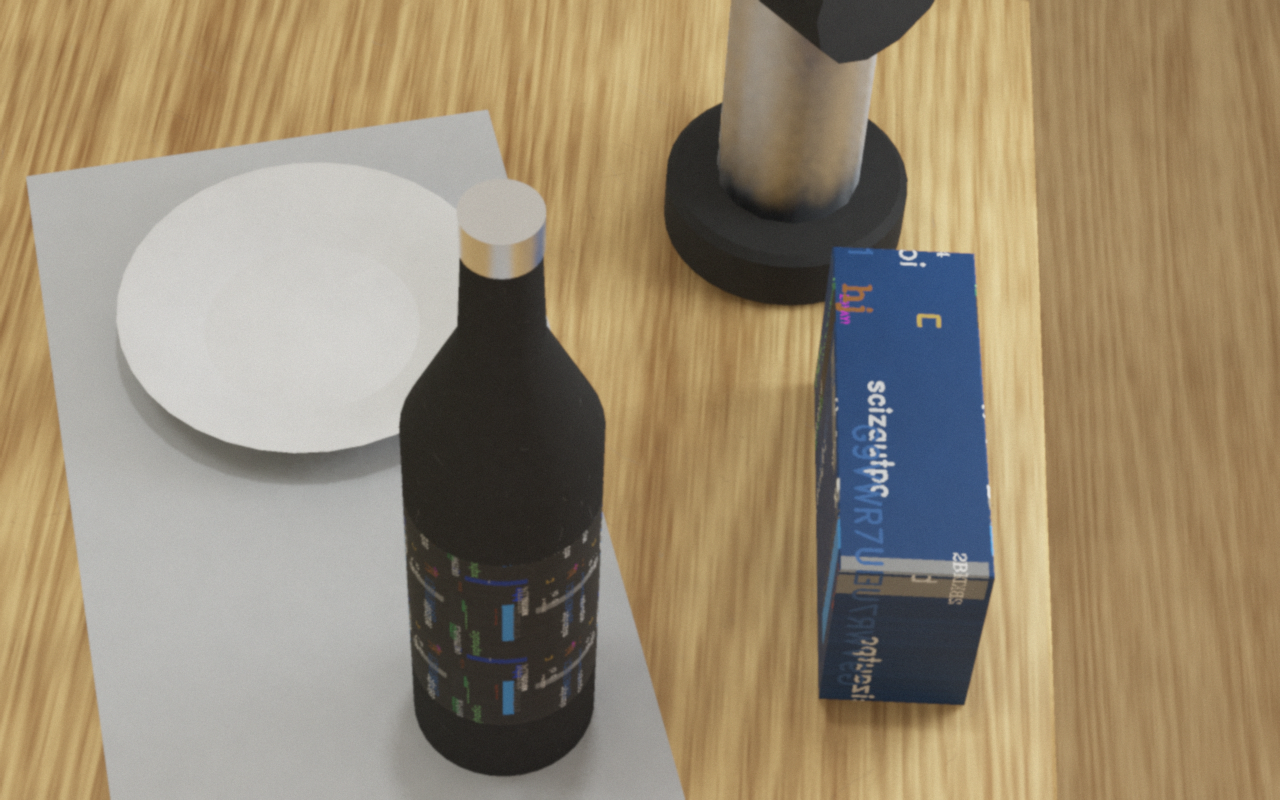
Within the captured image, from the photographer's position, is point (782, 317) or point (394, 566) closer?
point (394, 566)

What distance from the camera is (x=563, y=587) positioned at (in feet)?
3.350

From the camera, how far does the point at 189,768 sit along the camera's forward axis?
1110 mm

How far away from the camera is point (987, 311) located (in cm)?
128.3

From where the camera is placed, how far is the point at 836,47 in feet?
3.765

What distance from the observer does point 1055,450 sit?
202.7 cm

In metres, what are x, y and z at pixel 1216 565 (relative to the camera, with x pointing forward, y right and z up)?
(1.966, 0.419, -0.120)

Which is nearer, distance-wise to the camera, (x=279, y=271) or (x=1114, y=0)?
(x=279, y=271)

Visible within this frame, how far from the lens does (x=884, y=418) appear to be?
3.669ft

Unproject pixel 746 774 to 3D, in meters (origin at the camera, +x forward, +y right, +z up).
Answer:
(1.119, 0.044, -0.155)

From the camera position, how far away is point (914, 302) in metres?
1.159

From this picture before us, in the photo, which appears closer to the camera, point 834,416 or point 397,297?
point 834,416

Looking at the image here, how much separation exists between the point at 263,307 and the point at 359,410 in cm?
8.0

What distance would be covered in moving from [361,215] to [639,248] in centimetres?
13.4

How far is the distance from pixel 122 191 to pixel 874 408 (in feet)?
1.343

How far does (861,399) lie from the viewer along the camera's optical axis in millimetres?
1124

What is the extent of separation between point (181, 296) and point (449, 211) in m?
0.132
